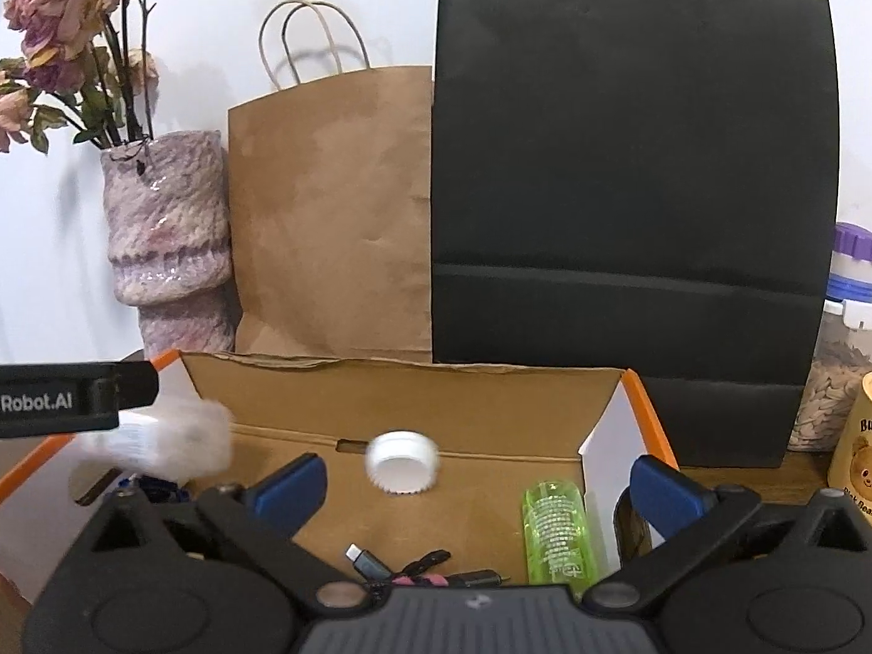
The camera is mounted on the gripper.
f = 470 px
Q: Say the depth of the white cap at (400, 459). I need it in m. Round it.
A: About 0.27 meters.
Q: Between the green bottle at (557, 533) and the brown paper bag at (327, 160), what's closest to the camera?
A: The green bottle.
Q: I'm about to grab the white cap at (400, 459). How wide is it? I need it in m. Round it.
A: About 0.04 meters.
Q: Work out how far the black paper bag at (634, 182) is from the camera's viewpoint. I need it in m. Round it.
A: About 0.24 meters.
